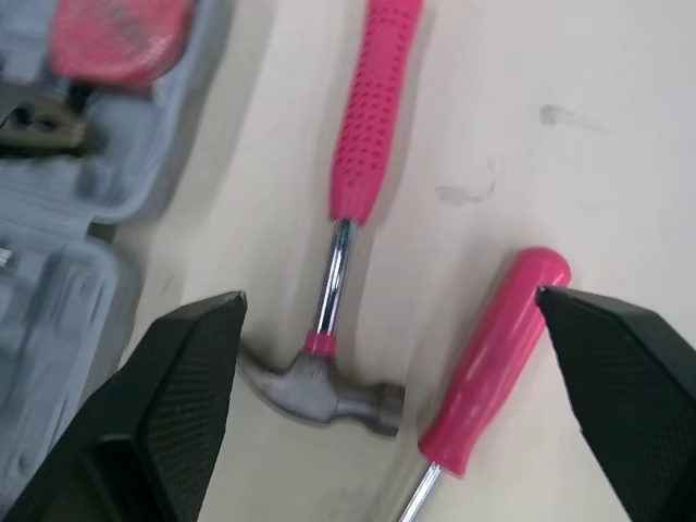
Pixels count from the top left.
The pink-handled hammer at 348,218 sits 6.4 in from the camera.
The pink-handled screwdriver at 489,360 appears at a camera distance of 5.6 in.
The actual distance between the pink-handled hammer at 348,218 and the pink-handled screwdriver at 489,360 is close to 2.8 in.
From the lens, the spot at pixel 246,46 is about 7.2 in away.
